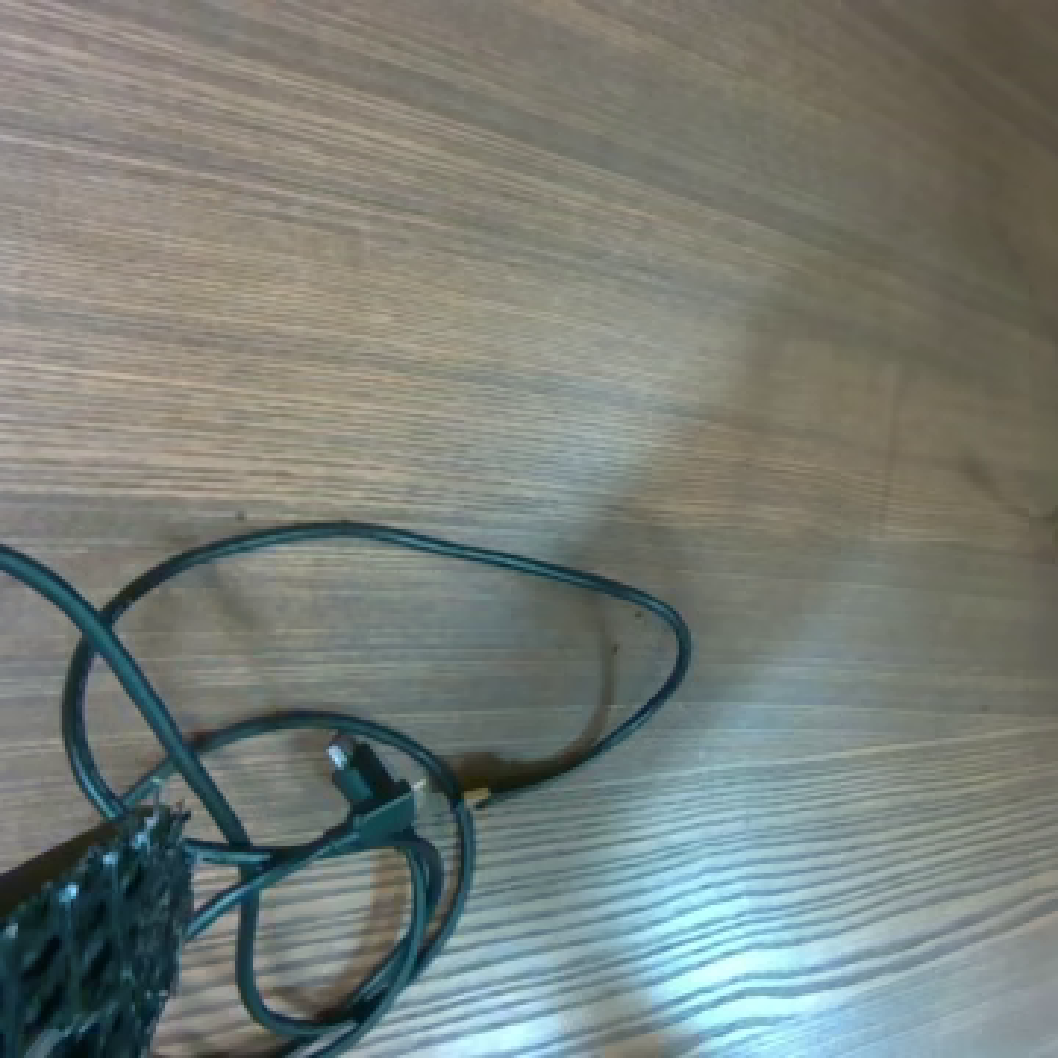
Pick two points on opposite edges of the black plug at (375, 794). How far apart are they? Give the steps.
True span ≈ 4.0 cm
Edge pixels: (349, 736), (392, 833)
Apparent span = √((392 - 349)² + (833 - 736)²) = 106 px
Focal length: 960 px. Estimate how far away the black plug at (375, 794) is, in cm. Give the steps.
Depth = focal length · true span / apparent span = 960 · 4.0 / 106 = 36.2 cm
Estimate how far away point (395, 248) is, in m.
0.360
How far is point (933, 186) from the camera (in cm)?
54.1
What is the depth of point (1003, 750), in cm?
61.7
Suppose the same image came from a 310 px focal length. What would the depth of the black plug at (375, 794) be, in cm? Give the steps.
Depth = focal length · true span / apparent span = 310 · 4.0 / 106 = 11.7 cm
